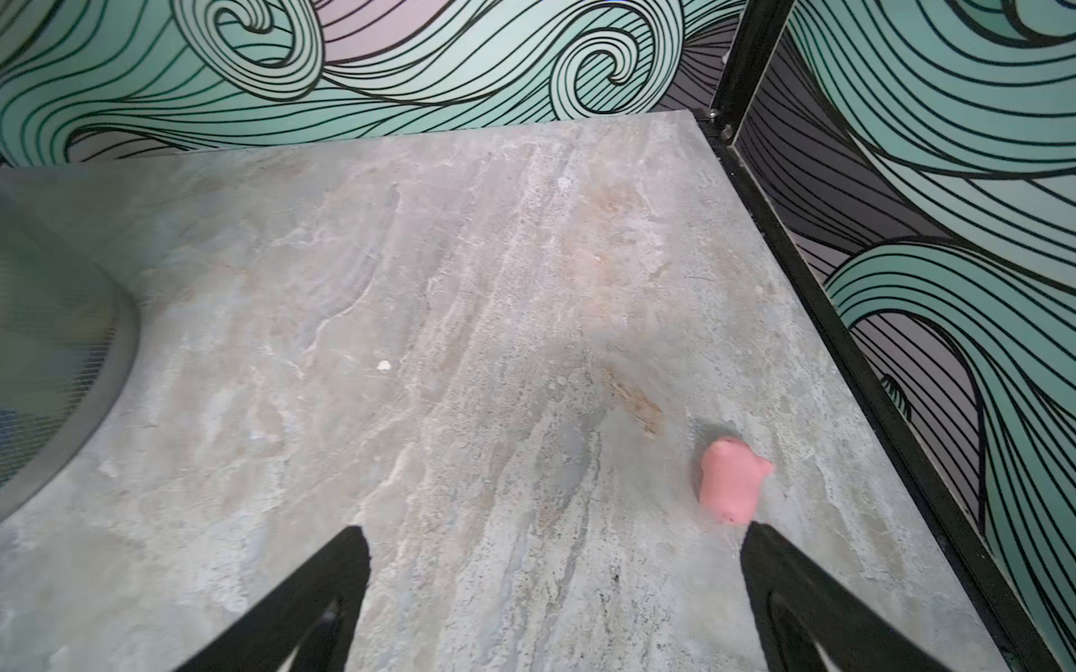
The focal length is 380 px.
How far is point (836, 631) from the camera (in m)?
0.063
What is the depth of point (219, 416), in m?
0.241
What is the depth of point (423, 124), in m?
0.417
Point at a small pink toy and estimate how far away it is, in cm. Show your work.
Location: (730, 483)
Edges: (715, 519), (746, 444)
Size in the image = √((746 - 715)² + (519 - 444)²) = 81 px
Real size ≈ 4.2 cm
Depth = focal length × real size / size in the image = 380 × 4.2 / 81 = 19.7 cm
